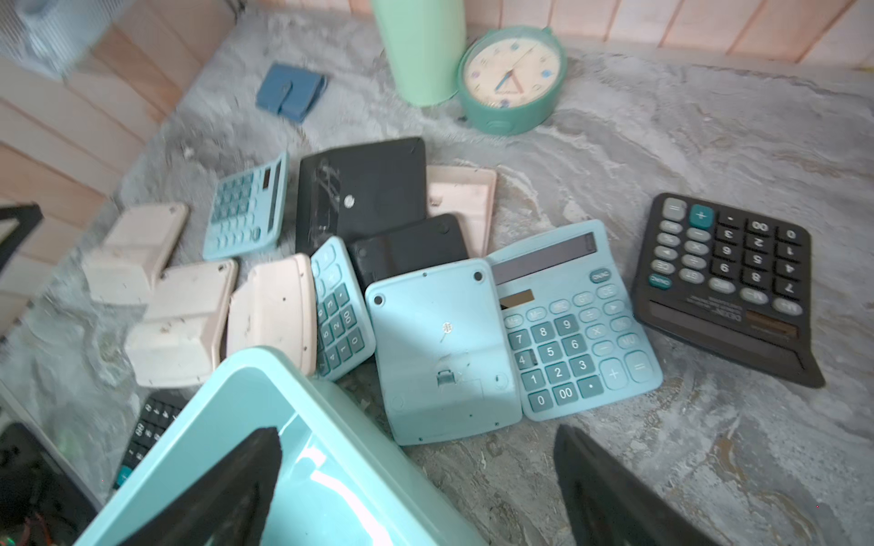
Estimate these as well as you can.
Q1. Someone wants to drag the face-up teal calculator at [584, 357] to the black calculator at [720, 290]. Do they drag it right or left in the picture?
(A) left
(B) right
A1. B

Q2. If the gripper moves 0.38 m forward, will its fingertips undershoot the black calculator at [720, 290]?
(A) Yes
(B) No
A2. B

